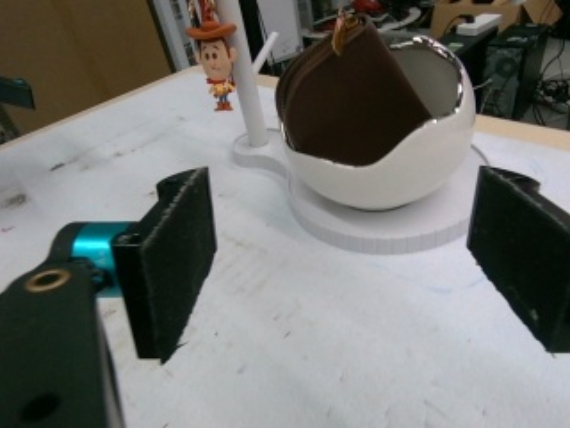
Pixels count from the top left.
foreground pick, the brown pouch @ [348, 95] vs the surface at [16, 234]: the brown pouch @ [348, 95]
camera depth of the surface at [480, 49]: 1479 mm
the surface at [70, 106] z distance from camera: 1796 mm
